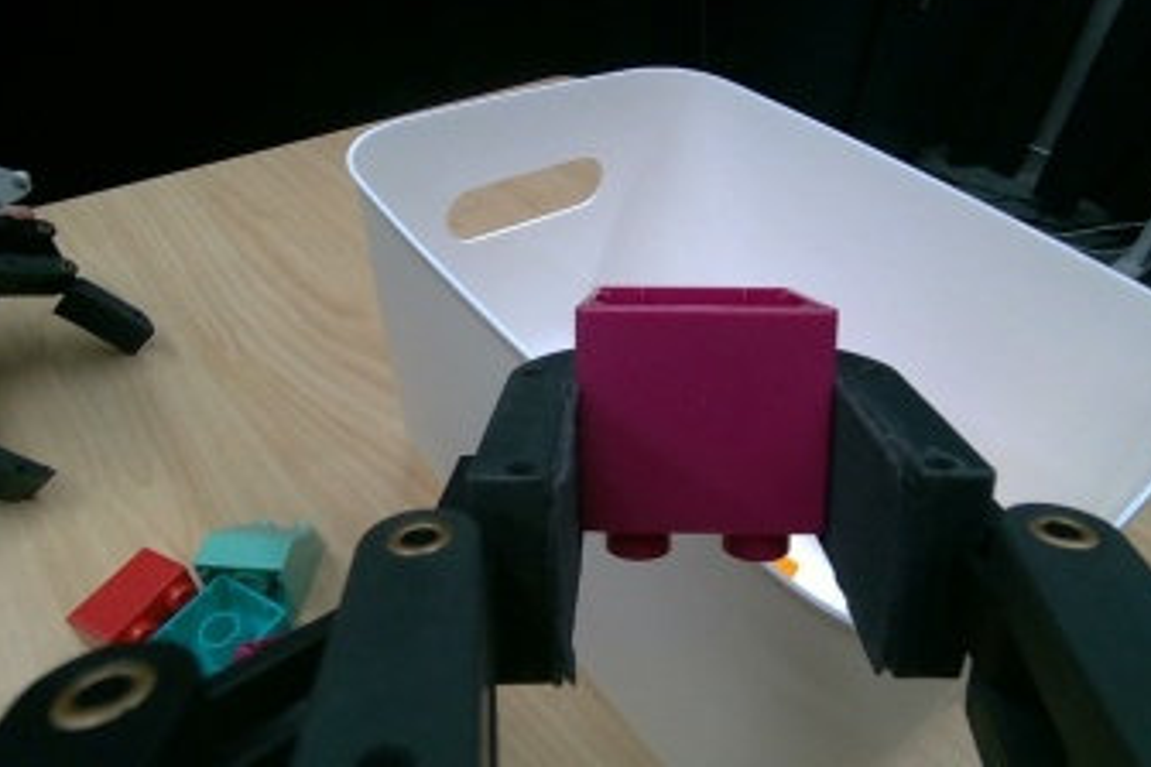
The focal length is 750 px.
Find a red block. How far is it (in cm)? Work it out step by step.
Position in the image: (149, 587)
Edges: (110, 577), (155, 628)
Size in pixels = √((155 - 110)² + (628 - 577)²) = 68 px
Real size ≈ 2.4 cm
Distance = focal length × real size / size in pixels = 750 × 2.4 / 68 = 26.5 cm
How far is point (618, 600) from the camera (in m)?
0.21
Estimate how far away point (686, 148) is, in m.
0.36
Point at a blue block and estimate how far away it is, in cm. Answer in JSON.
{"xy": [231, 618], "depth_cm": 25.9}
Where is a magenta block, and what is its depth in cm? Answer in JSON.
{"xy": [703, 361], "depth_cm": 9.0}
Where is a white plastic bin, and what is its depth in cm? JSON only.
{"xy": [1056, 361], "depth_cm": 26.3}
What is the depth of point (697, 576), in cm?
16.7
